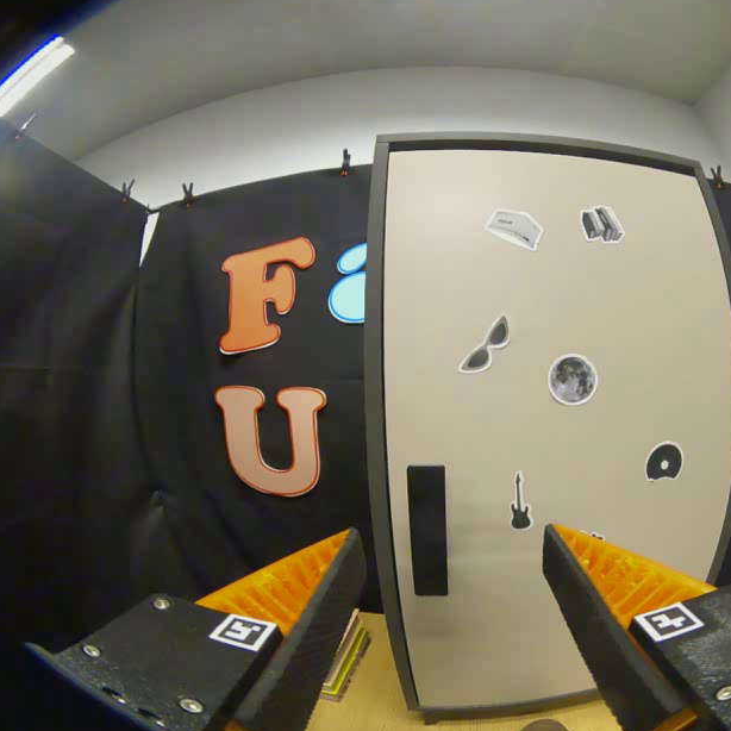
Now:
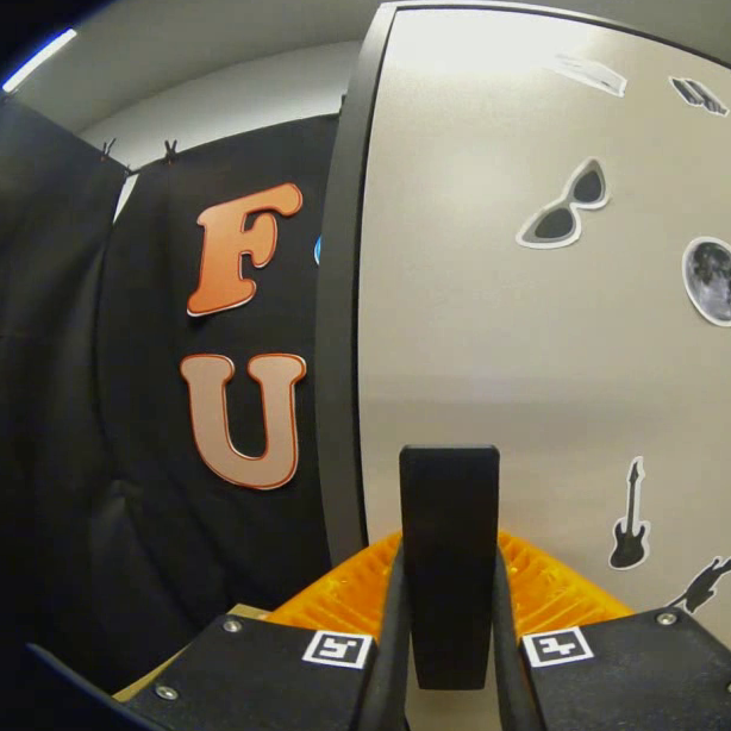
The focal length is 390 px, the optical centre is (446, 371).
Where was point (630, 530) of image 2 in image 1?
[519, 508]
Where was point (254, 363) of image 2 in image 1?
[282, 395]
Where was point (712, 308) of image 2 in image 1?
[566, 396]
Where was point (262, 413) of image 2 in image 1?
[289, 435]
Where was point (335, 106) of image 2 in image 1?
[339, 160]
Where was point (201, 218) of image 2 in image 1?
[226, 265]
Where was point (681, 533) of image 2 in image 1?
[554, 517]
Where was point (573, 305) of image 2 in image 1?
[486, 402]
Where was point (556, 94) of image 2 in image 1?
[492, 262]
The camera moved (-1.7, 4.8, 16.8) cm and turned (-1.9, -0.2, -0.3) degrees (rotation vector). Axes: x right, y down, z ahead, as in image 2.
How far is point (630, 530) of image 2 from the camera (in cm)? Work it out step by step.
Same point in image 1: (519, 508)
Lens distortion: too large to triangulate
Estimated depth ≈ 14.4 cm
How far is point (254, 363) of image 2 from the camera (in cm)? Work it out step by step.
Same point in image 1: (282, 395)
Lens distortion: too large to triangulate
Estimated depth ≈ 65.8 cm
